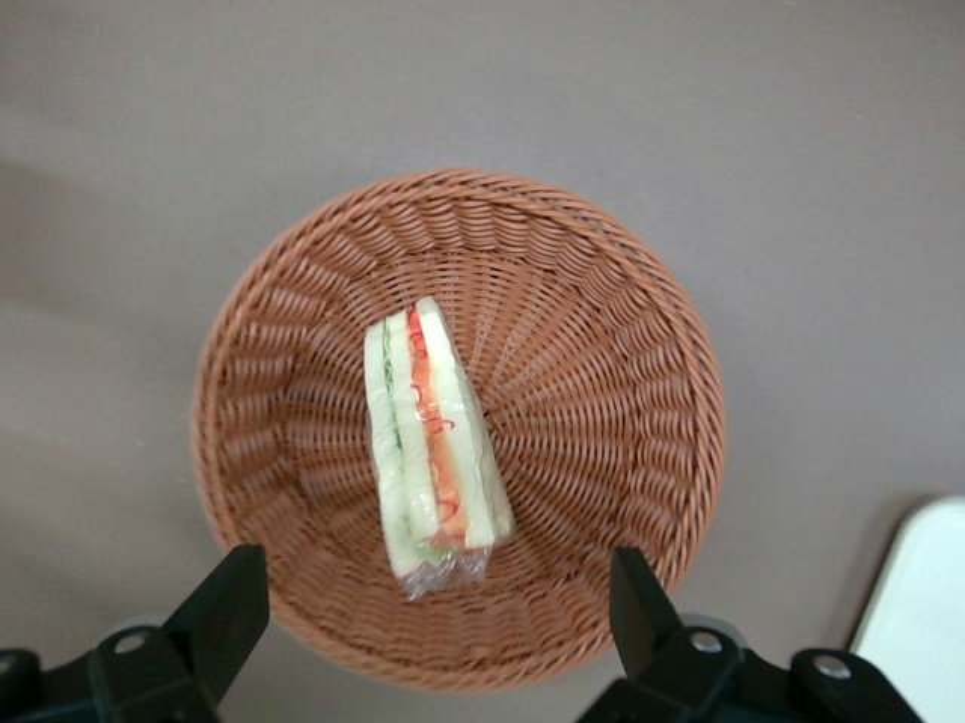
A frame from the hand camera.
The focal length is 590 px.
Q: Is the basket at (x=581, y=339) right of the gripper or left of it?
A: I'm going with right.
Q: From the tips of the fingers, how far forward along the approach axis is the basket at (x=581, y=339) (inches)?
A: About 7.9 inches, forward only.
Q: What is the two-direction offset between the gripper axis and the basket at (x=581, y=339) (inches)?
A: Go 2.8 inches to the right and 1.5 inches up.
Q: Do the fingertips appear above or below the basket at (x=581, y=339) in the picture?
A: In the picture, the fingertips are below the basket at (x=581, y=339).
